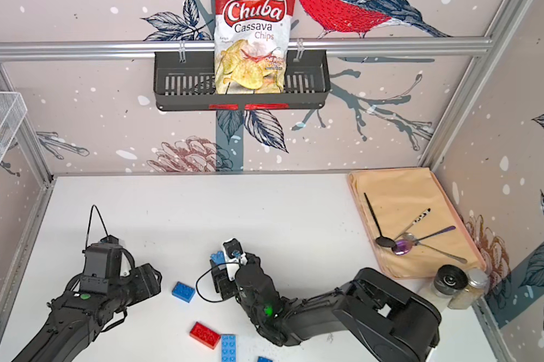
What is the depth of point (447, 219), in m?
1.107
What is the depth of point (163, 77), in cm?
96.3
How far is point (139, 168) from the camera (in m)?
1.262
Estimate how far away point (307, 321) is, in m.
0.652
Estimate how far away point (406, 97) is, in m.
1.107
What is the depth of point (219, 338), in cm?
88.9
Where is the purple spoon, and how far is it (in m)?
(402, 247), 1.048 m
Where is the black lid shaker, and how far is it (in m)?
(452, 272), 0.864 m
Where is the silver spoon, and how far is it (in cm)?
(412, 237), 105.4 cm
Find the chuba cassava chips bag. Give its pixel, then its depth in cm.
(254, 16), 86.0 cm
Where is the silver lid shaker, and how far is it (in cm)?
(478, 280), 86.9 cm
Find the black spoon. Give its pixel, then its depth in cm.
(385, 241), 106.0 cm
